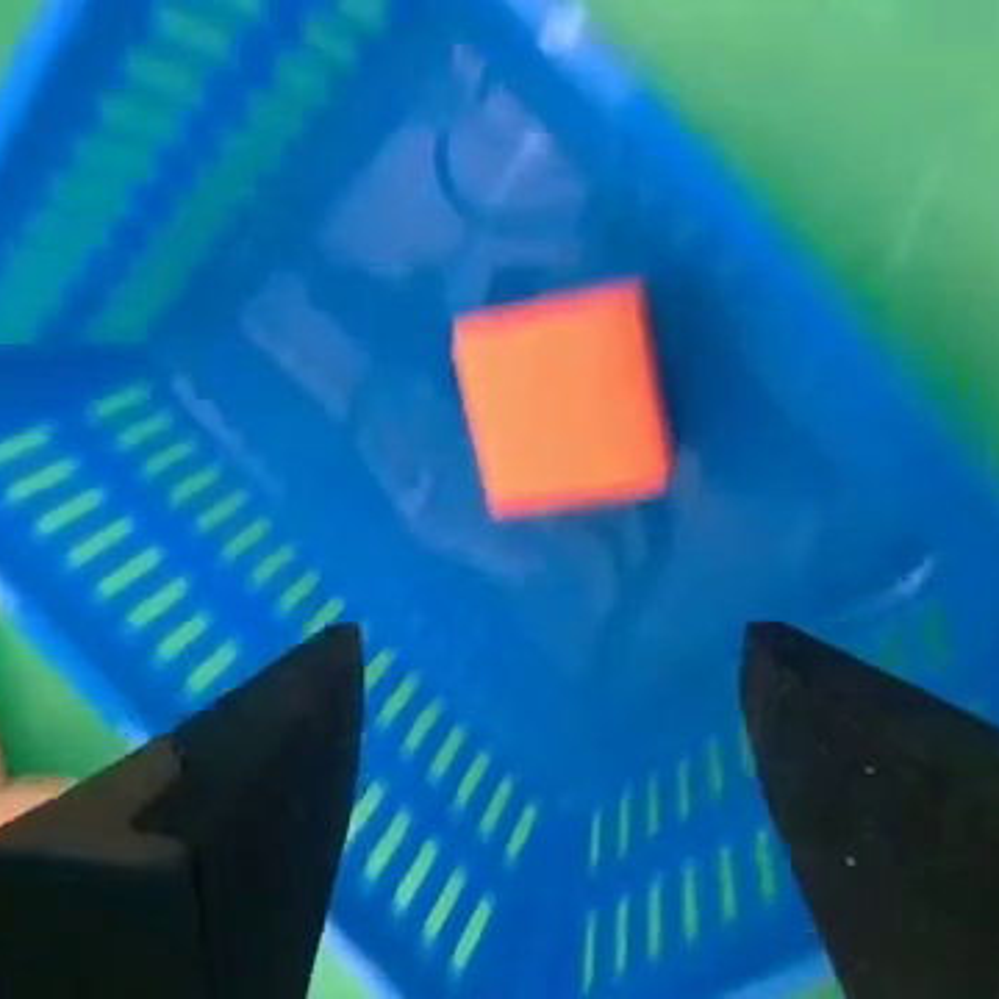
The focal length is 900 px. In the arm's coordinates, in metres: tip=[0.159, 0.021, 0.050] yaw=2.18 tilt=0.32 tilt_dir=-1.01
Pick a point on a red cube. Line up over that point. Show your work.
Red cube: at (561, 395)
Where the gripper would land: (624, 503)
Error right in the picture ≈ -0.008 m
Error up in the picture ≈ 0.023 m
Picture right, in the arm's axes = (cos(yaw), sin(yaw)) = (cos(2.18), sin(2.18)) = (-0.572, 0.820)
Picture up, in the arm's axes = (-sin(yaw), cos(yaw)) = (-0.820, -0.572)
Move = error right × picture right + error up × picture up = -0.008 × (-0.572, 0.820) + 0.023 × (-0.820, -0.572) = (-0.014, -0.020) m
Goal = tip + move = (0.159, 0.021) + (-0.014, -0.020) = (0.145, 0.001) m
Length of the move = √((-0.014)² + (-0.020)²) = 0.024 m
Lined up to begin with (within 0.02 m)? 0.024 ≥ 0.02, so no
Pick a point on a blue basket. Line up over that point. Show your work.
Blue basket: at (129, 417)
Where the gripper would land: (624, 503)
Error right in the picture ≈ -0.094 m
Error up in the picture ≈ 0.012 m
Picture right, in the arm's axes = (cos(yaw), sin(yaw)) = (cos(2.18), sin(2.18)) = (-0.572, 0.820)
Picture up, in the arm's axes = (-sin(yaw), cos(yaw)) = (-0.820, -0.572)
Move = error right × picture right + error up × picture up = -0.094 × (-0.572, 0.820) + 0.012 × (-0.820, -0.572) = (0.044, -0.084) m
Goal = tip + move = (0.159, 0.021) + (0.044, -0.084) = (0.203, -0.063) m
Length of the move = √(0.044² + (-0.084)²) = 0.095 m
Lined up to begin with (within 0.02 m)? 0.095 ≥ 0.02, so no
